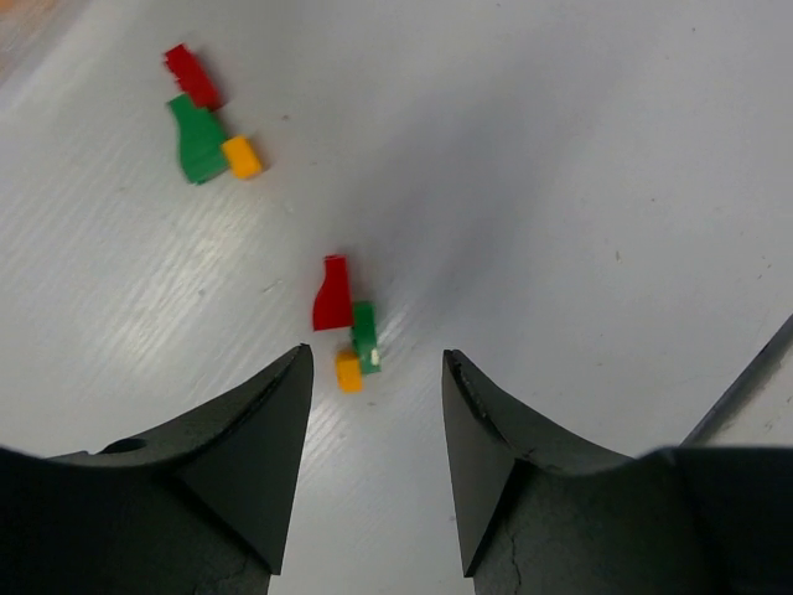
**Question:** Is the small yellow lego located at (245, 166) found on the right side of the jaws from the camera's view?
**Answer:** no

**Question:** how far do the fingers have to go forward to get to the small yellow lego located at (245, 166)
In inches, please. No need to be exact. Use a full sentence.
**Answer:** Measured along the approach axis, the fingertips are short of the small yellow lego located at (245, 166) by 4 inches.

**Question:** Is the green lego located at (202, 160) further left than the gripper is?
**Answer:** yes

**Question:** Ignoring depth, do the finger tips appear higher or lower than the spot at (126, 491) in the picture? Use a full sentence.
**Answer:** The finger tips are higher in the picture.

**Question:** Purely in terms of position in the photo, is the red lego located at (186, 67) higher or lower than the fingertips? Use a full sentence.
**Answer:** The red lego located at (186, 67) is higher in the photo.

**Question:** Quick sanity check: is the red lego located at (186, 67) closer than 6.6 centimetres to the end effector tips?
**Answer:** no

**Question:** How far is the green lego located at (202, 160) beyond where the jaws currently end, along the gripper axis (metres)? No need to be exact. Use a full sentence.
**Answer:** The forward distance from the fingertips along the gripper's axis to the green lego located at (202, 160) is 0.09 metres.

